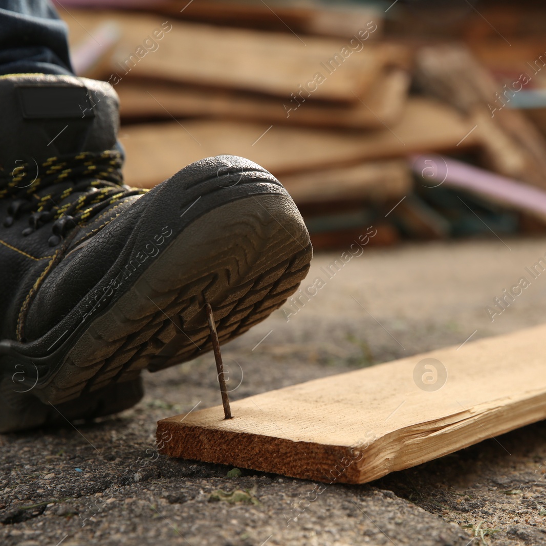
Estimate how far from the lens the black work boot at [97, 255] is.
63.7 centimeters.
Estimate the camera's range to the plank end grain at [257, 449].
62.3 centimeters.
Need the plank end grain at [257, 449]'s length.
12.2 centimeters.
